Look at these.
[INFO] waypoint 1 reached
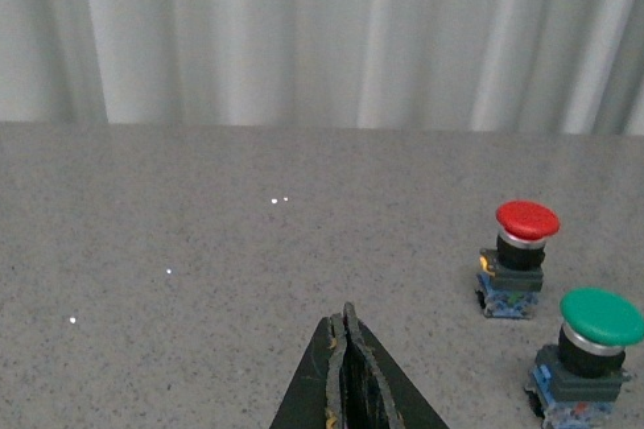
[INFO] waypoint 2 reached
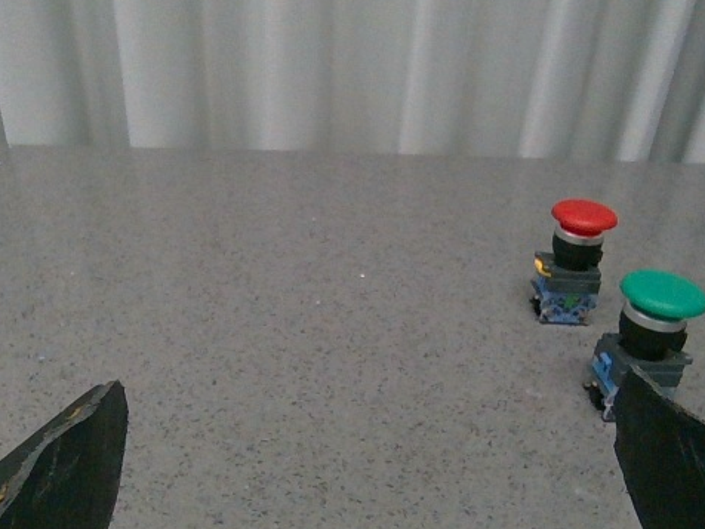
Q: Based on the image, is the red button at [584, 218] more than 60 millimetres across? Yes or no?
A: No.
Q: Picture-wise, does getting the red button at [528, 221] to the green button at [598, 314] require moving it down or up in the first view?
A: Down.
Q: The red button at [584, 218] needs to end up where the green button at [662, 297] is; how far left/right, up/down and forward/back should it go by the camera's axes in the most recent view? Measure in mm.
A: Right 1 millimetre, down 43 millimetres and back 77 millimetres.
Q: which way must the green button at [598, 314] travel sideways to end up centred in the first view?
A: Left.
